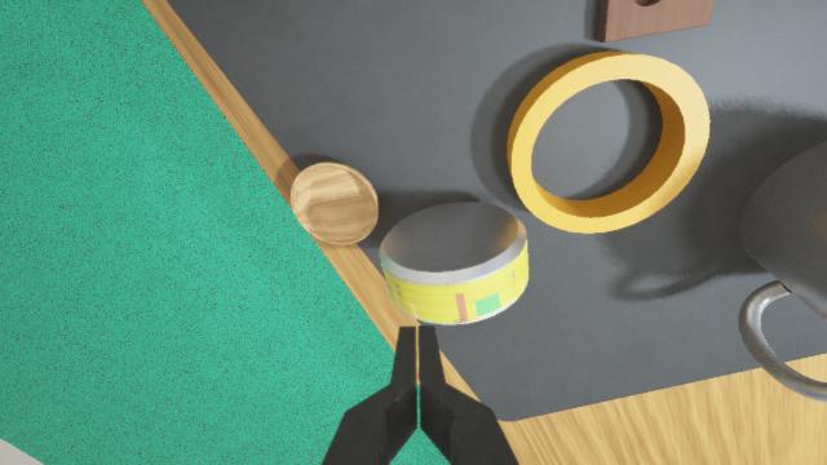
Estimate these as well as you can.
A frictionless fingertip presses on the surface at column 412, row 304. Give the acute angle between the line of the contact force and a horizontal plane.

about 60 degrees

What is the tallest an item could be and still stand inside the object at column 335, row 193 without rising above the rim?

about 13 millimeters

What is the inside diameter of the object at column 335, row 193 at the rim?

about 58 millimeters

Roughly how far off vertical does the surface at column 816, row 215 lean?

about 1 degree

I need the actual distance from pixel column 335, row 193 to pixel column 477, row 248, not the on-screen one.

about 113 millimeters

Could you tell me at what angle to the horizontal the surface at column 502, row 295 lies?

about 37 degrees

